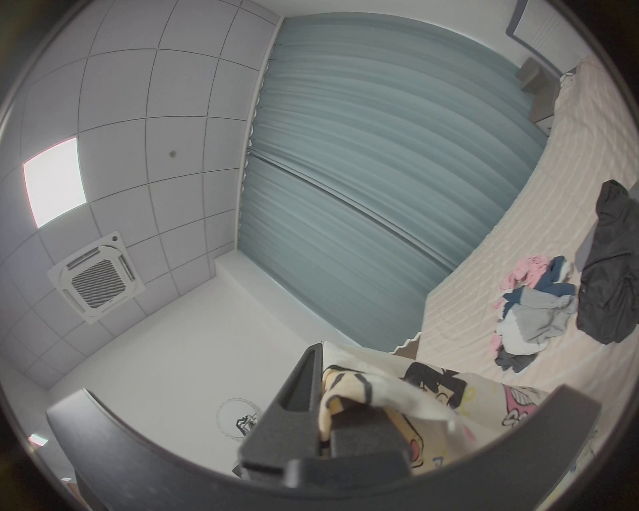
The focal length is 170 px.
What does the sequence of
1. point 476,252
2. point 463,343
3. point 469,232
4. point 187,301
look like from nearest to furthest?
point 463,343, point 476,252, point 469,232, point 187,301

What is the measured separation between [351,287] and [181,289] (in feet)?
8.264

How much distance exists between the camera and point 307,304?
8.024ft

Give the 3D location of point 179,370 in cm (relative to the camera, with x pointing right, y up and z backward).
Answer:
(-173.1, -142.1, -150.3)

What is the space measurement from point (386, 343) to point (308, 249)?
1583 mm

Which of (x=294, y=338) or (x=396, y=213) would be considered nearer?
(x=396, y=213)

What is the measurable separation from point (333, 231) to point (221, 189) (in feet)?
5.106

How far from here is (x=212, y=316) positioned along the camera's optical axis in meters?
2.192

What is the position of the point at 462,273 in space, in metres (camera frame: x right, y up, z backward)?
(0.954, -0.123, -0.938)

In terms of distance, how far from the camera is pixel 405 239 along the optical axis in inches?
54.82

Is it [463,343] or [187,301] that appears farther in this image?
[187,301]

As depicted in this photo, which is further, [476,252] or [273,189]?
[273,189]

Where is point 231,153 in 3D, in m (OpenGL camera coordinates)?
(-1.075, 1.237, -1.779)

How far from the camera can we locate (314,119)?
134.8cm

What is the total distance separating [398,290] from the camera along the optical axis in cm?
164.1

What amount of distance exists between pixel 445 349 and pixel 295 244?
1813 mm

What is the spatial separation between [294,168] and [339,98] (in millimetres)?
791

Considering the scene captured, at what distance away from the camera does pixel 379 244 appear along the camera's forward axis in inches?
60.86

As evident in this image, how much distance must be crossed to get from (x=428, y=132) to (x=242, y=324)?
9.812 ft

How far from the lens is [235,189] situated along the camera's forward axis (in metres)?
2.182

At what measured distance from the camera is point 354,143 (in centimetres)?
127.8

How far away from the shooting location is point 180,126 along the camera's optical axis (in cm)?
109.5

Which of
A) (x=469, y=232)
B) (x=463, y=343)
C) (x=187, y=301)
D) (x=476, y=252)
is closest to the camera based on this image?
(x=463, y=343)
